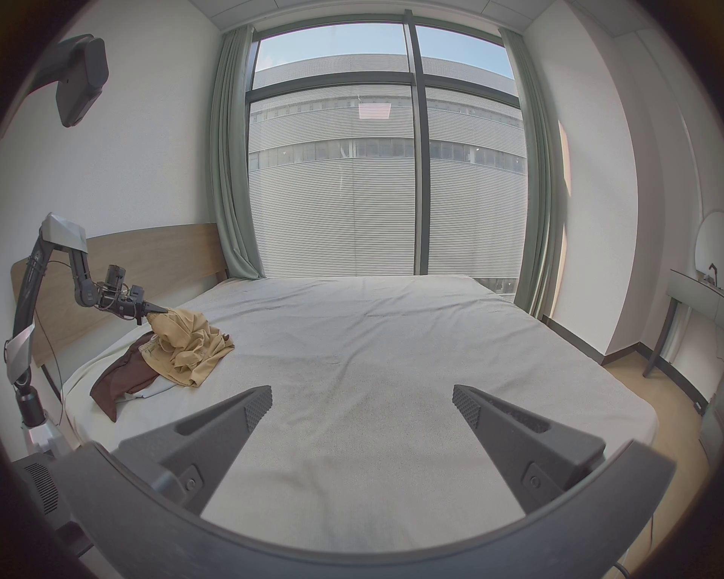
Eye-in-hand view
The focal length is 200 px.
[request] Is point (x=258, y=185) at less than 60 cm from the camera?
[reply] No
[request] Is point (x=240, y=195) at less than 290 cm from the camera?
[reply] Yes
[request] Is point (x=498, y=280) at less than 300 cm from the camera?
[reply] Yes
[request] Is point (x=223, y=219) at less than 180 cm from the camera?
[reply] Yes
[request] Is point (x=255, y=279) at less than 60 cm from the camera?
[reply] No
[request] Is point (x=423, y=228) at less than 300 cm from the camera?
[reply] Yes
